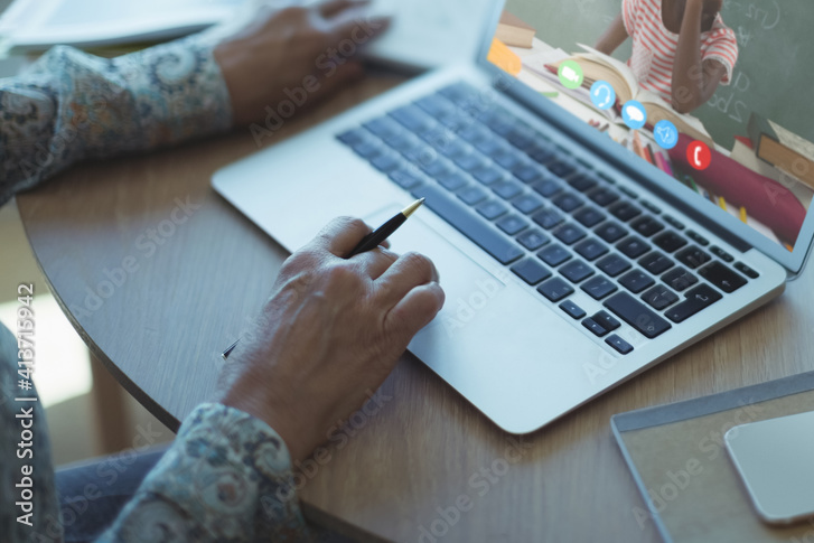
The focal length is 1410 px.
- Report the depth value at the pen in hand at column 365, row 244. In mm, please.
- Depth: 801 mm.
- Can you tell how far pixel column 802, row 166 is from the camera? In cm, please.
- I'd estimate 78.5 cm.
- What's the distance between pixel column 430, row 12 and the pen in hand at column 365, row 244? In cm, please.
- Straight line: 28.5 cm.
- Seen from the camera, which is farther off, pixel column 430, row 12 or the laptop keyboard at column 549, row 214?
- Pixel column 430, row 12 is further away.
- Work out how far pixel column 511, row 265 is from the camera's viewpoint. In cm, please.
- Looks like 81.2 cm.
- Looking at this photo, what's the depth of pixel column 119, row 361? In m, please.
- Around 0.769 m.
